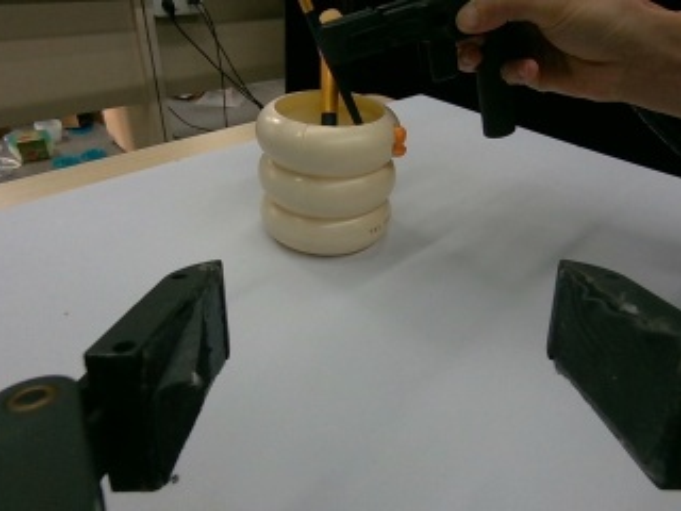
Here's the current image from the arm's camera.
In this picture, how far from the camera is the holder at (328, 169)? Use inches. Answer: 11.8in
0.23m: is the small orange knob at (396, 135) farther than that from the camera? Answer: yes
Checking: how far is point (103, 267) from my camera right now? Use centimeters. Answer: 32.7cm
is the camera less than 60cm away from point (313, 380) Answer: yes
